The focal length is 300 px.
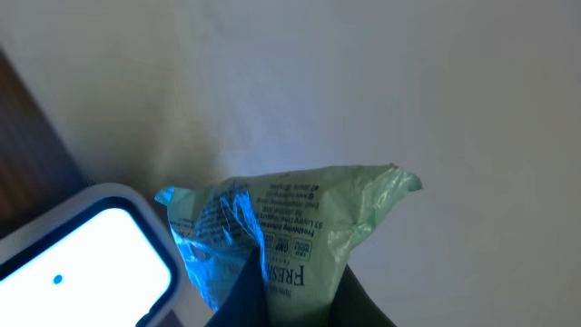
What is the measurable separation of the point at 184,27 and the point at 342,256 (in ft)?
0.53

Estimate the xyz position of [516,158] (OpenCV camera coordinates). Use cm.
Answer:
(12.6, -0.2, 16.1)

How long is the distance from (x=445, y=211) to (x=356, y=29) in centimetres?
11.9

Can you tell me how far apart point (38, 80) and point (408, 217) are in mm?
267

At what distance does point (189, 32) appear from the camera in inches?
6.75

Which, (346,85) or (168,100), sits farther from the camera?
(168,100)

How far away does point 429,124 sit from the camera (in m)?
0.16

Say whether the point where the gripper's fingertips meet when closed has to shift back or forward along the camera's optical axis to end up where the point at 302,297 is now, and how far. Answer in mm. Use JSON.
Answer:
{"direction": "back", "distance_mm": 33}

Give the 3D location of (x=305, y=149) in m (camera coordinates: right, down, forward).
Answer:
(0.011, -0.008, 0.183)

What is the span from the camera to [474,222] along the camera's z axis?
178mm

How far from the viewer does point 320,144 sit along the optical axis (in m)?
0.18

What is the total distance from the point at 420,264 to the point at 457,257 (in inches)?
0.89

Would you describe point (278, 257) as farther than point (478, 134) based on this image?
No

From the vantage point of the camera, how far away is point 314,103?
170 mm

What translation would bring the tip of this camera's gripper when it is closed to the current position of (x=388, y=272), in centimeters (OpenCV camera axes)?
(7.0, 4.2, 10.9)

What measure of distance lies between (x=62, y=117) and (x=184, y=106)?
10.1cm

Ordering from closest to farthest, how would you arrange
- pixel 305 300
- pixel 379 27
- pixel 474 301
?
1. pixel 305 300
2. pixel 379 27
3. pixel 474 301

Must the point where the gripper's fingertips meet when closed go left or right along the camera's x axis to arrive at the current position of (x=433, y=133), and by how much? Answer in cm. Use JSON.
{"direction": "right", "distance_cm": 8.1}

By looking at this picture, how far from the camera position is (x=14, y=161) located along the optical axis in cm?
19.2

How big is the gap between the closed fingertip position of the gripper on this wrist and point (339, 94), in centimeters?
10.6

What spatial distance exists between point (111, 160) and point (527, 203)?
0.28 metres

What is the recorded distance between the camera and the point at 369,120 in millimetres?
168

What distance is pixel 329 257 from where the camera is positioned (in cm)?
6.6

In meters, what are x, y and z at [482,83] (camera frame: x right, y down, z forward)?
(0.101, -0.041, 0.151)

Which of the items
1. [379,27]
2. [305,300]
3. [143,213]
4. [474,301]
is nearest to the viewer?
[305,300]

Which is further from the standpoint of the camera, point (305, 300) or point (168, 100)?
point (168, 100)

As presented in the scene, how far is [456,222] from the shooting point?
0.18m
